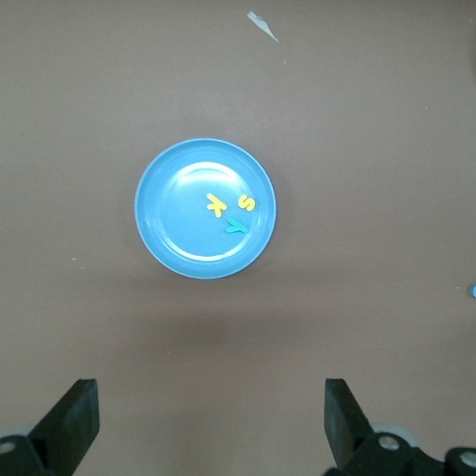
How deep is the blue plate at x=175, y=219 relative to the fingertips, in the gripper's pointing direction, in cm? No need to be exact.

40

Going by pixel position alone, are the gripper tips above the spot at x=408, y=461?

Yes.

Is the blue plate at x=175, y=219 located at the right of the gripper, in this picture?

No.

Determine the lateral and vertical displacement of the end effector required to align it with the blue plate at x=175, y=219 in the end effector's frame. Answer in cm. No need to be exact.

left by 8 and up by 6

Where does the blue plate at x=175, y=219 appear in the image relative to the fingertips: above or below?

Above.

